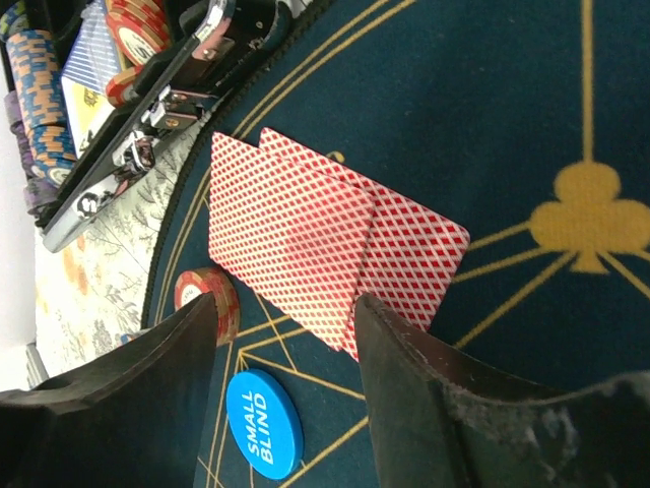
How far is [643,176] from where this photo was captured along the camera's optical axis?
9.6 cm

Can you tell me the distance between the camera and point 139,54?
0.195 meters

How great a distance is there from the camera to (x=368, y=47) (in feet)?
0.442

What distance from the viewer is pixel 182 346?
0.334ft

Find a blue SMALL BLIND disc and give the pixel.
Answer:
[263,422]

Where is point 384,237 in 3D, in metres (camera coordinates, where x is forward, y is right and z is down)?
(0.140, 0.018, -0.002)

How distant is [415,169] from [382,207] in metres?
0.016

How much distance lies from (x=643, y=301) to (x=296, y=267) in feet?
0.352

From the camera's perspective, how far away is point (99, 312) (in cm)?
36.6

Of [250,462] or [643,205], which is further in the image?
[250,462]

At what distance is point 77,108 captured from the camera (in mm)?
259

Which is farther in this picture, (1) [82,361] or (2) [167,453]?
(1) [82,361]

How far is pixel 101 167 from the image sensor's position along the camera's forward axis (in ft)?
0.724

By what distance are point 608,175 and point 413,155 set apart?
0.048 metres

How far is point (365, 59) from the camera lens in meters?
0.136

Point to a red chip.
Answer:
(225,302)

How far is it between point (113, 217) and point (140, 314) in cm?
7.7

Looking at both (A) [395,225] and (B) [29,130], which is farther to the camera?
(B) [29,130]

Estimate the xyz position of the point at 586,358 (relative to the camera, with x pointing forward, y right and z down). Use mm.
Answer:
(109, 62, 27)
